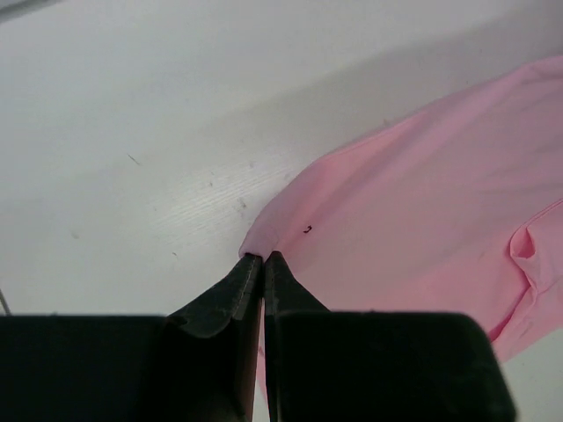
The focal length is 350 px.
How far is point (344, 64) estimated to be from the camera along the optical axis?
0.386 m

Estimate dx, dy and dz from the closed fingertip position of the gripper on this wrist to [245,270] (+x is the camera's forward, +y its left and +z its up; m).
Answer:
(-0.036, 0.005, -0.001)

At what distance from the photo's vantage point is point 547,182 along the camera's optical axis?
366 mm

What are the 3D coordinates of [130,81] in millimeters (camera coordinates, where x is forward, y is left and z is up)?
(374, 161, 148)

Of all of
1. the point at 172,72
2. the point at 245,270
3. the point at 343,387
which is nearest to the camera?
the point at 343,387

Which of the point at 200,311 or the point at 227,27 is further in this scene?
the point at 227,27

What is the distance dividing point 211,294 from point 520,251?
39.2 cm

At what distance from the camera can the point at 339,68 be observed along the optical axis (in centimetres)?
38.5

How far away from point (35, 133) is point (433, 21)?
18.21 inches

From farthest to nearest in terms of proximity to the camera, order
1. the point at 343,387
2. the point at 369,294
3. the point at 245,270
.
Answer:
the point at 369,294, the point at 245,270, the point at 343,387

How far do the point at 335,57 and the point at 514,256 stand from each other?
0.291 m

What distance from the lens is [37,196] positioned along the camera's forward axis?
0.373 metres

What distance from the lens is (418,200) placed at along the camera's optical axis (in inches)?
14.52

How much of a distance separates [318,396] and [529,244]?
1.414 feet

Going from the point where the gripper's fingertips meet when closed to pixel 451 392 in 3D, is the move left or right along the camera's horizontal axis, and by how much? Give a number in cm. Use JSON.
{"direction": "right", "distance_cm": 2.1}

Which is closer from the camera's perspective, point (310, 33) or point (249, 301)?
point (249, 301)

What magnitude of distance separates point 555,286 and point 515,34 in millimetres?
288

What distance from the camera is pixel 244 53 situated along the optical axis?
0.380m

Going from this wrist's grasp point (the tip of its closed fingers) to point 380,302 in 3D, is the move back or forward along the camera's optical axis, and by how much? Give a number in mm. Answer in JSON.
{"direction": "forward", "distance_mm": 193}

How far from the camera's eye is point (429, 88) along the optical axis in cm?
39.2

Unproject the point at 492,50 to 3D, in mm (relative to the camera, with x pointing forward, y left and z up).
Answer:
(395, -249, 193)

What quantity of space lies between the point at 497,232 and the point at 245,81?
1.051 feet

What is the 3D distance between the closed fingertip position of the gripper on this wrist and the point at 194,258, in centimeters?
25.5

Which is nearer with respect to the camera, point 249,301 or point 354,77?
point 249,301

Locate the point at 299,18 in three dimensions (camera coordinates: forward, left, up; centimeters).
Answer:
(38.1, -2.4, 22.1)

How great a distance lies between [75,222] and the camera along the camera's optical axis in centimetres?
37.7

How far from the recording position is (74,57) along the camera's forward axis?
37.0 centimetres
